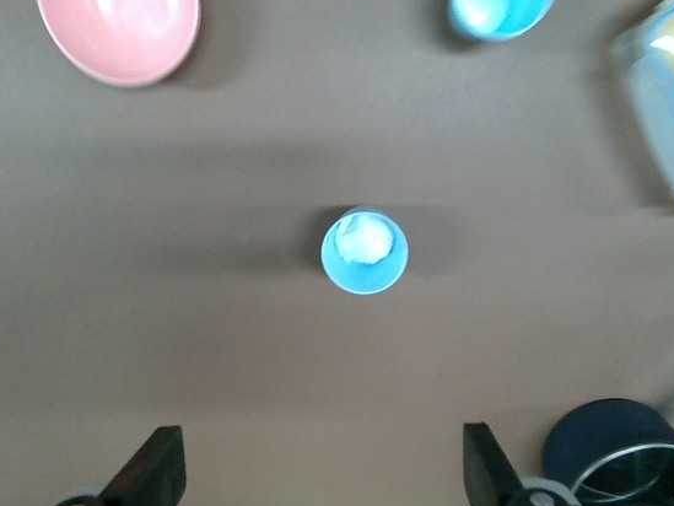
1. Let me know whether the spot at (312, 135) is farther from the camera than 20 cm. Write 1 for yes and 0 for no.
1
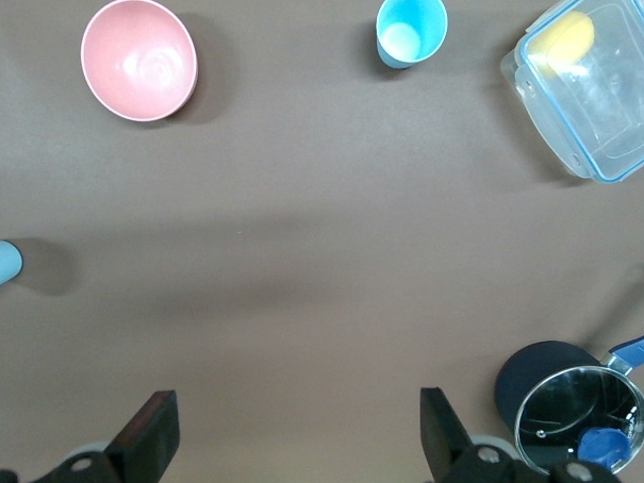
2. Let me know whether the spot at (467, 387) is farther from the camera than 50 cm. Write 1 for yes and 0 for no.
1
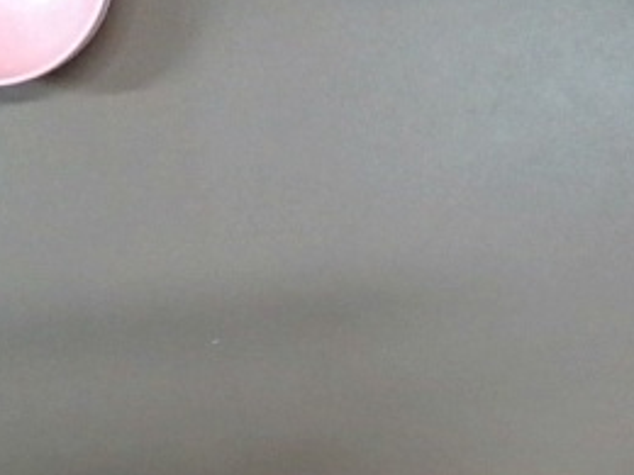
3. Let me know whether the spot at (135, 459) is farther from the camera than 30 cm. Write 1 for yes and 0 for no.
1
